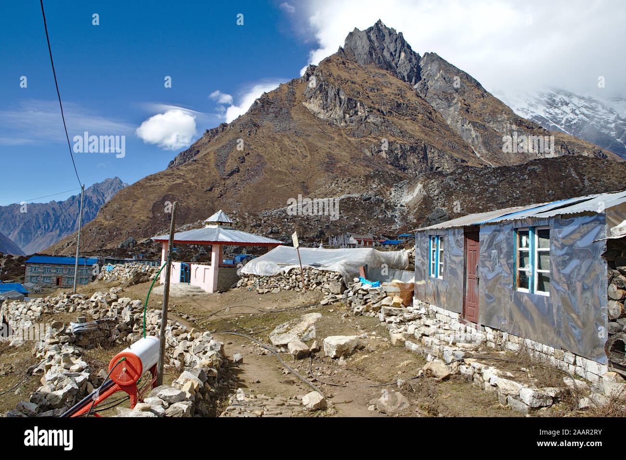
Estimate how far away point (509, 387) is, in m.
4.977
